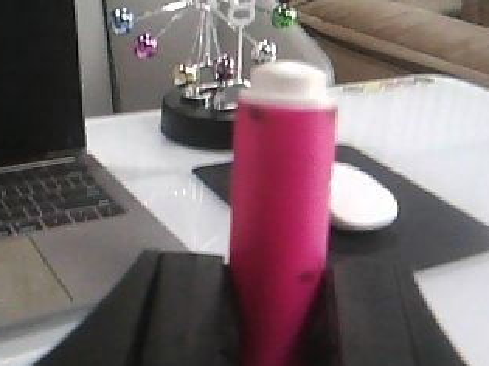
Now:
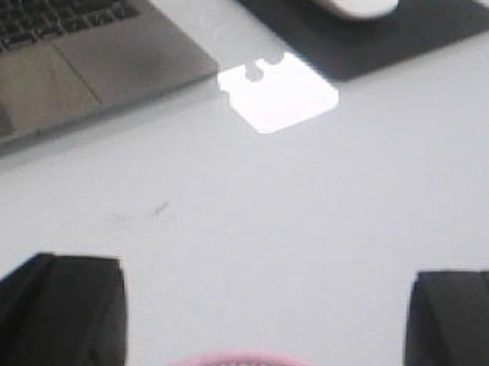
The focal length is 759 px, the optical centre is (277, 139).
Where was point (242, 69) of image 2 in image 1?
hidden
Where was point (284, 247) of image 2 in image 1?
out of view
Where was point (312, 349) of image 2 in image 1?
out of view
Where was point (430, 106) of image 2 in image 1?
hidden
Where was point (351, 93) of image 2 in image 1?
hidden
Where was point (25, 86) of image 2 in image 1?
out of view
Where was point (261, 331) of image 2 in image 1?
out of view
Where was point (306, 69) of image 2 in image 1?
hidden
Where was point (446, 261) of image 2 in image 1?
out of view
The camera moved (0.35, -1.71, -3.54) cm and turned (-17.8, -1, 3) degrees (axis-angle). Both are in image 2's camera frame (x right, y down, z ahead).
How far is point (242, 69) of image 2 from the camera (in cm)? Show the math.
Same point in image 1: hidden, so can't triangulate
Depth: about 53.1 cm
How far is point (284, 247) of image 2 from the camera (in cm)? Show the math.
Same point in image 1: out of view, so can't triangulate
Depth: about 40.2 cm
